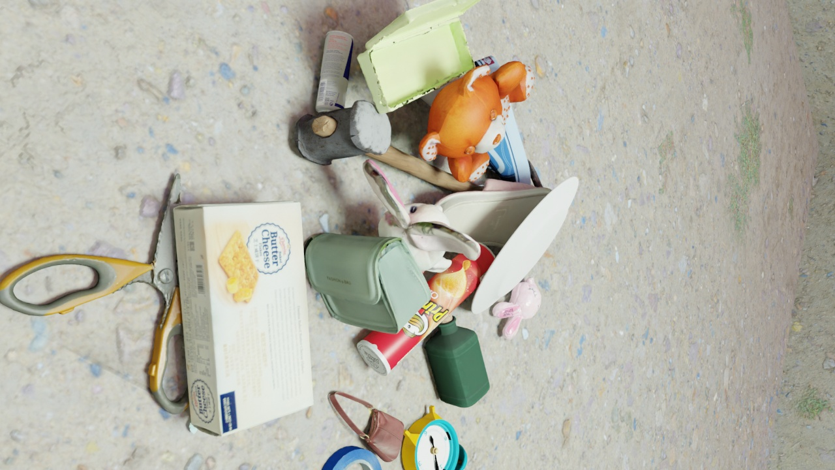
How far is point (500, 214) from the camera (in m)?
0.838
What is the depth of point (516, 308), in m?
0.929
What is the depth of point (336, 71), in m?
0.668
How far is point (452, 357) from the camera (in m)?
0.790
